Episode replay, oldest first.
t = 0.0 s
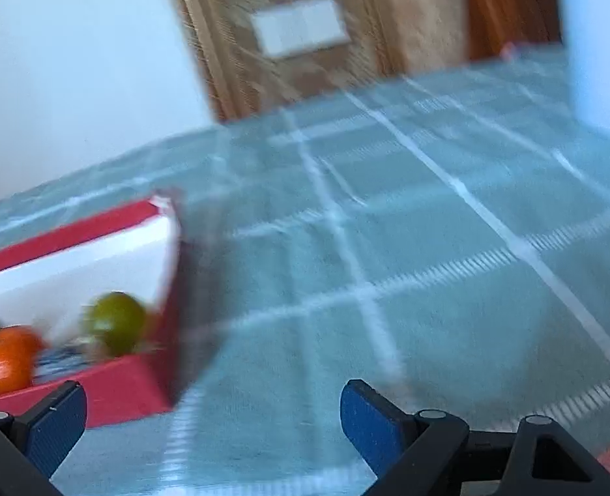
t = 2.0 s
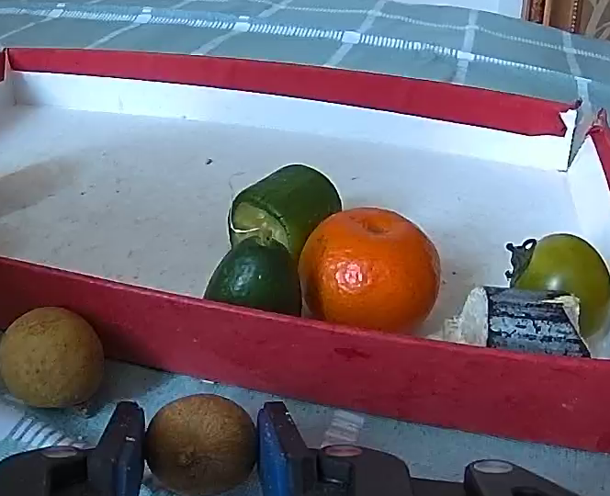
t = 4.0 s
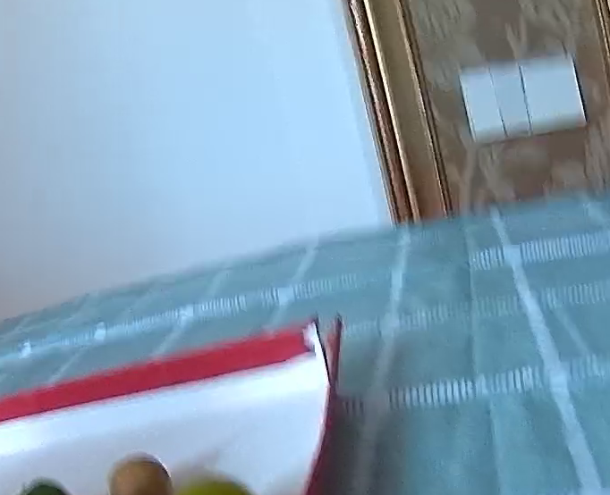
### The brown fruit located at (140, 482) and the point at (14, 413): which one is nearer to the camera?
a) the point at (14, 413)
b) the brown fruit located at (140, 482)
b

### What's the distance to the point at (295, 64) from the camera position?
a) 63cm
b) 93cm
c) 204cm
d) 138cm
b

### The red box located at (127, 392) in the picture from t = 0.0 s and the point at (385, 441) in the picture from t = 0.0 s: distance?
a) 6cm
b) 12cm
b

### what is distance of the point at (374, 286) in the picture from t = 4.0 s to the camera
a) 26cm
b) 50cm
b

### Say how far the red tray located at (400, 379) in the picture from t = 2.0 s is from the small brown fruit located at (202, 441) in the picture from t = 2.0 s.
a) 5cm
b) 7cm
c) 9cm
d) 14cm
b

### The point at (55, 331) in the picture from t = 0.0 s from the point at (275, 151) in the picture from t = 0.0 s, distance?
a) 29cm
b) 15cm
a

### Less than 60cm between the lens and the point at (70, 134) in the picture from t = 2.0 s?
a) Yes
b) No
a

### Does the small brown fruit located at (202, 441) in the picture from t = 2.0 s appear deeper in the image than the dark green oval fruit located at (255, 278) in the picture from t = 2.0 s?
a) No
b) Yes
a

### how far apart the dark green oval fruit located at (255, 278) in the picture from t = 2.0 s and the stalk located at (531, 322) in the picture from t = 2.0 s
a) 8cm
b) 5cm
a

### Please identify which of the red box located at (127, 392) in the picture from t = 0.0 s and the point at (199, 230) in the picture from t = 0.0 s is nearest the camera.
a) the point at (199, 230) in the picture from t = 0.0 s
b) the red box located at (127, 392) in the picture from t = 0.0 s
b

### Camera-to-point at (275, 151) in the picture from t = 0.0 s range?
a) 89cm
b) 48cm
b

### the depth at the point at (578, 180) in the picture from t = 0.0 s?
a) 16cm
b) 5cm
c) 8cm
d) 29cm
d

